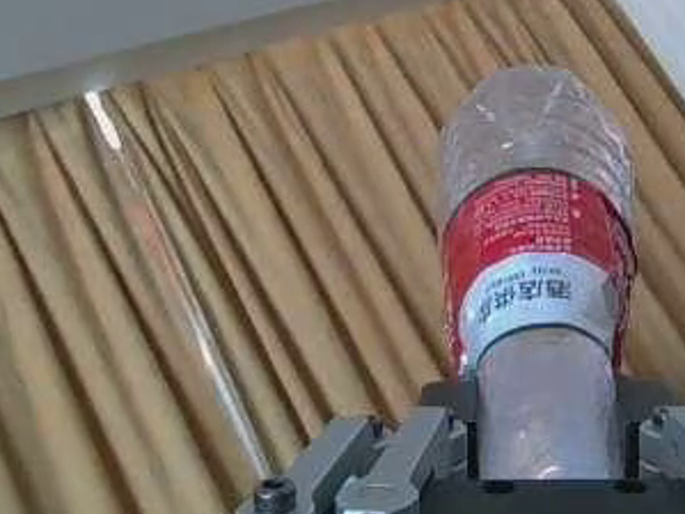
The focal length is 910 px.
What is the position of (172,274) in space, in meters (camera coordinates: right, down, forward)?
(-0.405, 0.038, 2.327)

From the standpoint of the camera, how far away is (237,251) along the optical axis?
2.411m

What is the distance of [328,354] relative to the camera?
2362mm

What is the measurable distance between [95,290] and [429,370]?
2.741 ft

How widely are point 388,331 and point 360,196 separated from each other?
40.0 cm

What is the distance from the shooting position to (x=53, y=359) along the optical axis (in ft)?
7.205

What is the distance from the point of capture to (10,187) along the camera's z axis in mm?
2331

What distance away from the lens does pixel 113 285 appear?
7.474 feet

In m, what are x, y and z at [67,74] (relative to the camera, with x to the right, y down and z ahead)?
(-0.667, -0.454, 2.343)

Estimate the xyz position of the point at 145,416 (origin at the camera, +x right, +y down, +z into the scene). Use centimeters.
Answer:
(-43.3, 35.6, 217.3)

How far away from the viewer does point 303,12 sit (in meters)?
2.563

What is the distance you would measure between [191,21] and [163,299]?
67.2 cm

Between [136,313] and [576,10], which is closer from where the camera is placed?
[136,313]

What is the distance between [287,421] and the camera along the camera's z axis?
2.248 meters

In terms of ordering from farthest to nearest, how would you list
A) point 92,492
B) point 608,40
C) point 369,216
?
point 608,40 → point 369,216 → point 92,492

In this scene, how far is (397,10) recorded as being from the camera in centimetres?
281.5

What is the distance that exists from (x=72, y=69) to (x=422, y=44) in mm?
1051

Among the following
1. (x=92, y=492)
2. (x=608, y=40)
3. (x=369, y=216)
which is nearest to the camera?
(x=92, y=492)

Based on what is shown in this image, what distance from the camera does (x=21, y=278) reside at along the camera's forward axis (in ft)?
7.392

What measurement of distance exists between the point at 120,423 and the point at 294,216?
684 mm

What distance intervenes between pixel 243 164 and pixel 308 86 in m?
0.331

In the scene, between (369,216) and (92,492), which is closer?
(92,492)
